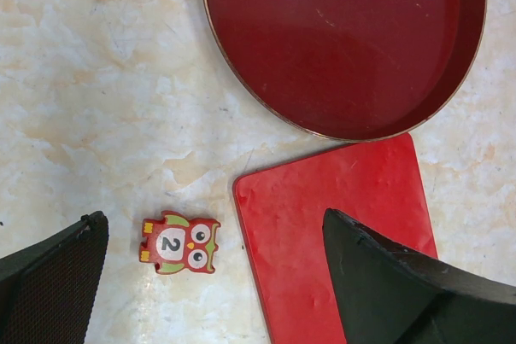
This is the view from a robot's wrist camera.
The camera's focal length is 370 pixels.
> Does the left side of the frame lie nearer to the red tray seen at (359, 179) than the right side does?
No.
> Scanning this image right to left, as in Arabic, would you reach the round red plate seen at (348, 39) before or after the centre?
Before.
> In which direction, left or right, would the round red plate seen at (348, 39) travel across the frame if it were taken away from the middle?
Right.
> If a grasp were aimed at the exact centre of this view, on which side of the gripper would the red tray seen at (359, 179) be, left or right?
Right.
